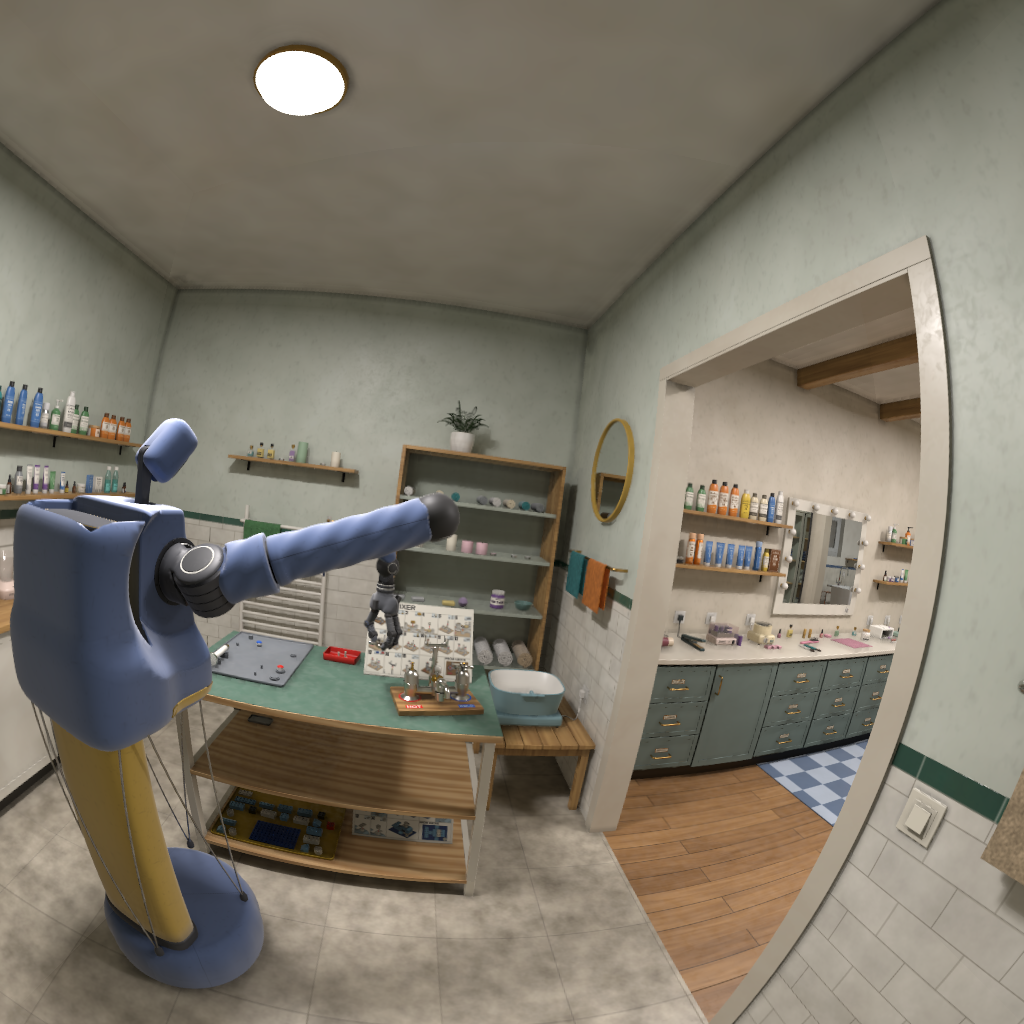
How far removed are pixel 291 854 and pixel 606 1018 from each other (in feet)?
4.180

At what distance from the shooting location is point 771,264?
1164 millimetres

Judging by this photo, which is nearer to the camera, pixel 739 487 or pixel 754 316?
pixel 754 316

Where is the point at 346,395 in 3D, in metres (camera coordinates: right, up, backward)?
(-1.110, 0.781, -2.966)

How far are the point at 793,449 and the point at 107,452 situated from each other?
483.1 centimetres

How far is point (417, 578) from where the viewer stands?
3.077 meters

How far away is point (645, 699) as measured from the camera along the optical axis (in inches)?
75.28

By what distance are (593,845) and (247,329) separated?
149.47 inches

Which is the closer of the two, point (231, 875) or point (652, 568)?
point (231, 875)

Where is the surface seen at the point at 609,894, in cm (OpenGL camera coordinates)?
(40.2, -157.6, -146.6)

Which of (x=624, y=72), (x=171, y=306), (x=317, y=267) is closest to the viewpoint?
(x=624, y=72)

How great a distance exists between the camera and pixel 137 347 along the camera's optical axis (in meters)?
2.400

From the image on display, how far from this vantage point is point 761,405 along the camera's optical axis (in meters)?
3.006

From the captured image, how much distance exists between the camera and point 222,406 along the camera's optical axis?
2826 millimetres

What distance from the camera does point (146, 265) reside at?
2.220m

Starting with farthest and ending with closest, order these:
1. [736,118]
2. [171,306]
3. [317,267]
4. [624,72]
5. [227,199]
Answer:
[171,306]
[317,267]
[227,199]
[736,118]
[624,72]

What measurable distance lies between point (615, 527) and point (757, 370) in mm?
1814

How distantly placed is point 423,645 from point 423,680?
140mm

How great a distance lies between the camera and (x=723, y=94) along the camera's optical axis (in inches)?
36.19

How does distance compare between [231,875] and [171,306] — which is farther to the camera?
[171,306]

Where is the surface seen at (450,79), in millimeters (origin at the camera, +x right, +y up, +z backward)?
(-195, 1368, -1038)

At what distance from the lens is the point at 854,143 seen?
0.726 m

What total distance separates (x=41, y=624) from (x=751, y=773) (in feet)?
11.381
